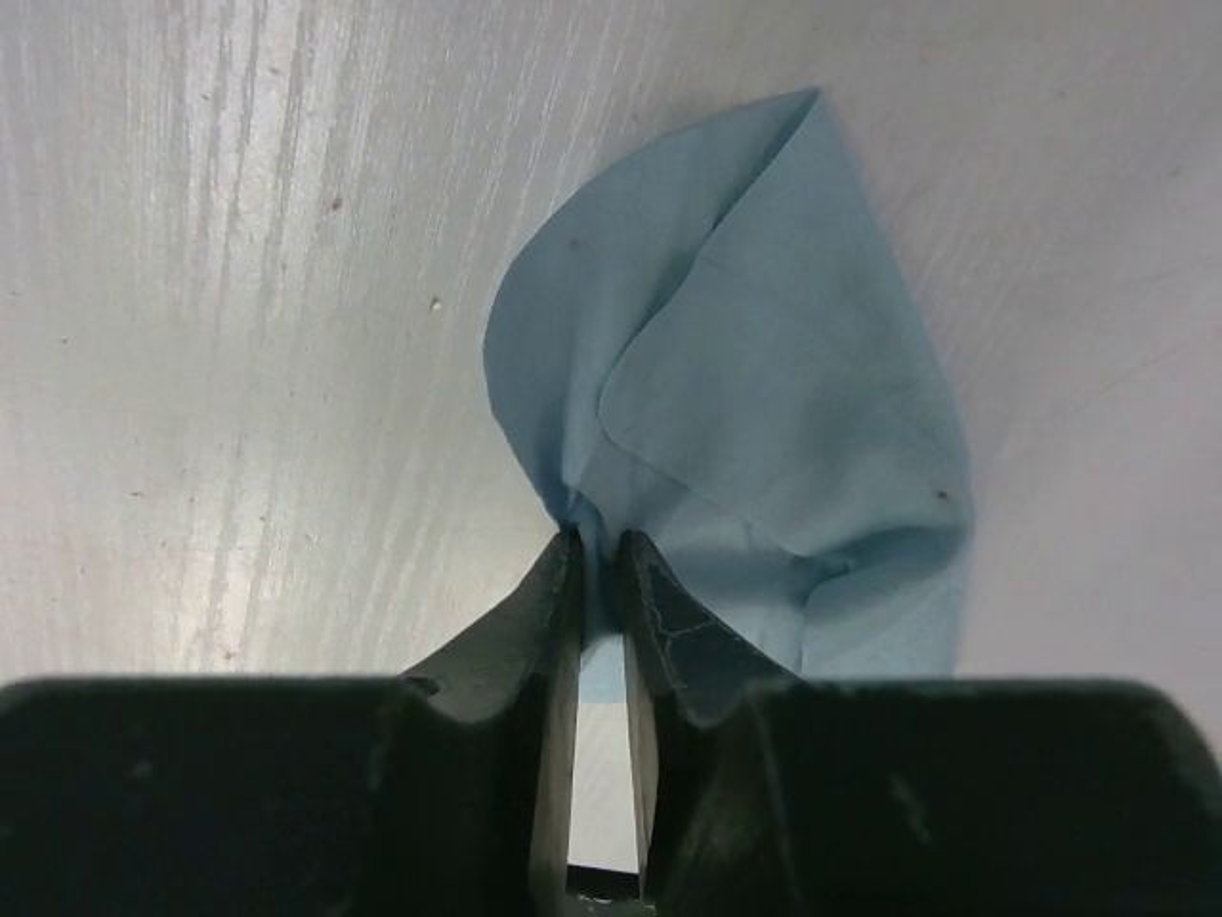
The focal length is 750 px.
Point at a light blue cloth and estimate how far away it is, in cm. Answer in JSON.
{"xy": [711, 363], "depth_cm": 13.0}
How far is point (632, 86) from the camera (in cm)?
10.6
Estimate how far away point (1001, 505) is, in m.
0.152
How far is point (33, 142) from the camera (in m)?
0.107
